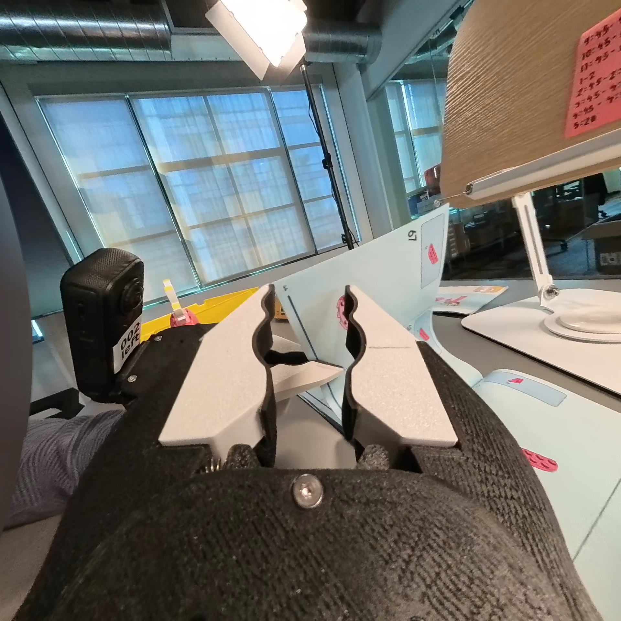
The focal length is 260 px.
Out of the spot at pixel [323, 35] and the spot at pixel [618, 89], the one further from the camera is the spot at pixel [323, 35].
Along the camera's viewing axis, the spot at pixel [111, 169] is 2.58 m out.
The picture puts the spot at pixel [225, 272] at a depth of 3.08 m.
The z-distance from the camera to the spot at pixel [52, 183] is 2.38 m.
